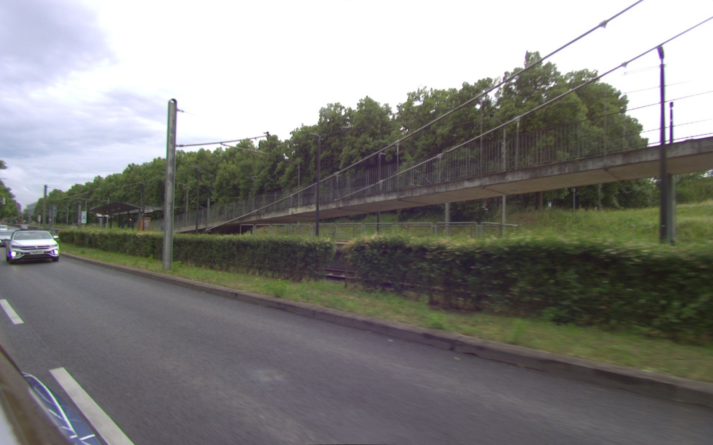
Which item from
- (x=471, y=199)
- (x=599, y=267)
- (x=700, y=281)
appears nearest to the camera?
(x=700, y=281)

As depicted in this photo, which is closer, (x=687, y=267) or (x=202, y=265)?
(x=687, y=267)

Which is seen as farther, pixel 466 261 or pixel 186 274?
pixel 186 274

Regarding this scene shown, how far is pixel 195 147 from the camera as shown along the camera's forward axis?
42.9 feet

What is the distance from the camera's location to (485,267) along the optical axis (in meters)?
6.29

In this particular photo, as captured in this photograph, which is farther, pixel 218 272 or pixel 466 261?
pixel 218 272

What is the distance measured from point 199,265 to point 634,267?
12883 mm

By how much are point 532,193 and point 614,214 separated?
27613mm

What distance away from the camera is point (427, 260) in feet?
24.4

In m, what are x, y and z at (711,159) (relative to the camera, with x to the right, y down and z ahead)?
(9.96, -1.66, 10.24)

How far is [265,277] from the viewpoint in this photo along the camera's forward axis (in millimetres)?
11065

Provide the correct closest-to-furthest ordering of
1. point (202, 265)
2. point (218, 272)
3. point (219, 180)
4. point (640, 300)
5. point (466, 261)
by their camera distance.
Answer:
point (640, 300)
point (466, 261)
point (218, 272)
point (202, 265)
point (219, 180)

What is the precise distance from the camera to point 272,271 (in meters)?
10.7

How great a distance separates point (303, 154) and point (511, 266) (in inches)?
2305

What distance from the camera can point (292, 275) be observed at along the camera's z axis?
1013 centimetres

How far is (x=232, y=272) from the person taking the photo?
12190mm

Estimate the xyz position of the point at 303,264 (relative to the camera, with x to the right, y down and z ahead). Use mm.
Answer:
(-1258, 1121, 9822)

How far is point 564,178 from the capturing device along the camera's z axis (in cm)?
1227

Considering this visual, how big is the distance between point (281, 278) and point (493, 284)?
714cm

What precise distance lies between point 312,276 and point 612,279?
6339mm

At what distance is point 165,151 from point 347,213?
965 centimetres

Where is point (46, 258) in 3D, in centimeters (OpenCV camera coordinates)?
(-1481, 177, 1802)

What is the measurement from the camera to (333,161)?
5265cm
